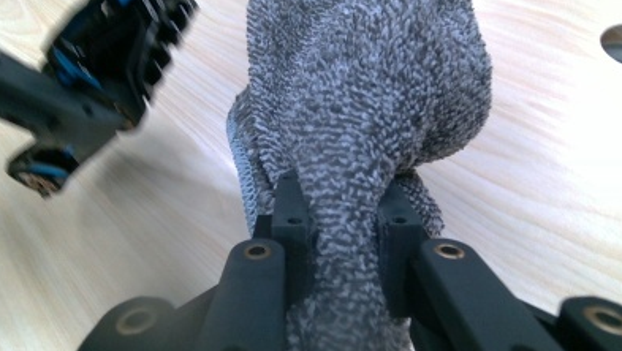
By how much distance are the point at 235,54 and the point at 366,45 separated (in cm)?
22.1

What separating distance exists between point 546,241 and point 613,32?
18.8 cm

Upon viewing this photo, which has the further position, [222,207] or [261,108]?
[222,207]

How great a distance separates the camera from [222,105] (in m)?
0.255

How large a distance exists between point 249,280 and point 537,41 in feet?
0.948

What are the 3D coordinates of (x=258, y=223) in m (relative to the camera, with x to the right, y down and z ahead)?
(-0.013, 0.012, 0.086)

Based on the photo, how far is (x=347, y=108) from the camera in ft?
0.277

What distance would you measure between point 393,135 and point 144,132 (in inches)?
8.67

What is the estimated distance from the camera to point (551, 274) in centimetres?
17.5

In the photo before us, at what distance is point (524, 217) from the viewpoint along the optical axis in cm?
19.1

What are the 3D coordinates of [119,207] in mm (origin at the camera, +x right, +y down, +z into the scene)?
(-124, 21, 218)

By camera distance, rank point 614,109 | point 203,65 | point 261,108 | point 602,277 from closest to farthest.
point 261,108, point 602,277, point 614,109, point 203,65

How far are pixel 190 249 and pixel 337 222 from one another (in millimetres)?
147

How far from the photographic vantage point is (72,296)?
0.629ft

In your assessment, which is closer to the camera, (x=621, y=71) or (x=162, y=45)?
(x=162, y=45)

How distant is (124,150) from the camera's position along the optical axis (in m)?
0.243

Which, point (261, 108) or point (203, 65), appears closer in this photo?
point (261, 108)

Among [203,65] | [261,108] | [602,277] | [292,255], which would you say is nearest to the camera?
[292,255]

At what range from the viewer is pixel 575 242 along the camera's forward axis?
0.181 meters

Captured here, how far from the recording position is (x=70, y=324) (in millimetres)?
184

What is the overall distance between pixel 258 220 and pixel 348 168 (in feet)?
0.087

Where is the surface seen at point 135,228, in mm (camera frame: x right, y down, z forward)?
(-109, 33, 210)

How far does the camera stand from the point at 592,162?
20.4 cm
